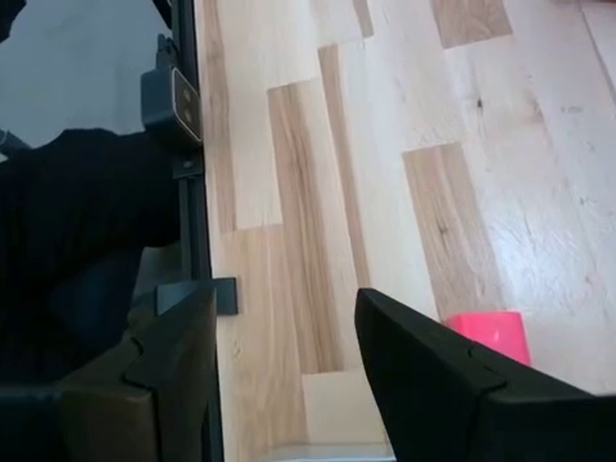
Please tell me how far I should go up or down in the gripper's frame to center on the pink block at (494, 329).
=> Move the gripper 0.065 m down.
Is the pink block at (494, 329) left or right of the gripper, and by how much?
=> 0.116 m to the right or so.
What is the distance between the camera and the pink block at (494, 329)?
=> Maybe 0.213 m.
